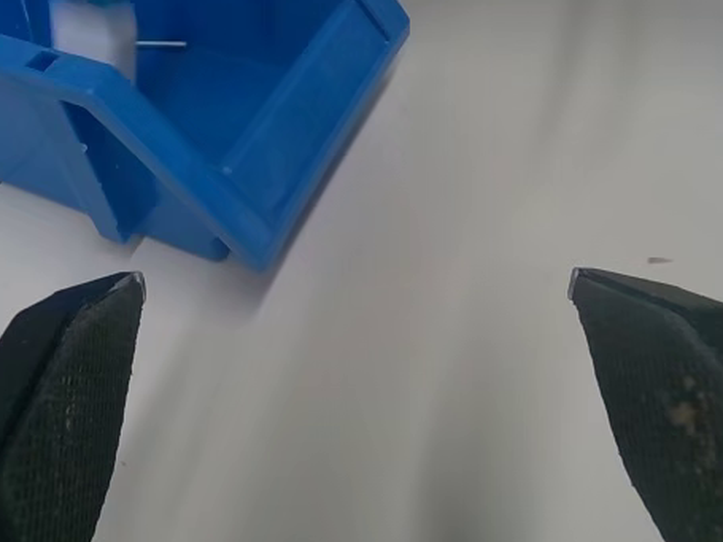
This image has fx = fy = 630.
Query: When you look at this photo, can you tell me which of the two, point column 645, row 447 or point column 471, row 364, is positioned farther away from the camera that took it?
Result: Point column 471, row 364
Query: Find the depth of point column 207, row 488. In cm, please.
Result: 18.4 cm
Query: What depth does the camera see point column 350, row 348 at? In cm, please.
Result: 20.5 cm
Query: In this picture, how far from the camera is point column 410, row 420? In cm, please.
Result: 19.3 cm
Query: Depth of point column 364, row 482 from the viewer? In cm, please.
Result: 18.5 cm
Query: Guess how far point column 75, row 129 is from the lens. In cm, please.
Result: 17.0 cm
